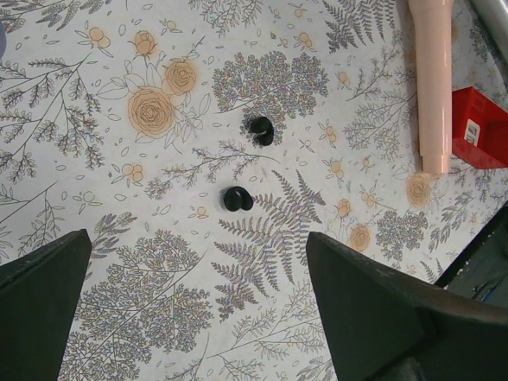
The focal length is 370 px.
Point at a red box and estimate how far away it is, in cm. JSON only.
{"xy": [483, 124], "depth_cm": 47.6}
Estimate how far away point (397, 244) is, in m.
0.416
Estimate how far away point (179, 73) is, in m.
0.314
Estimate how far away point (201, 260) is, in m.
0.320
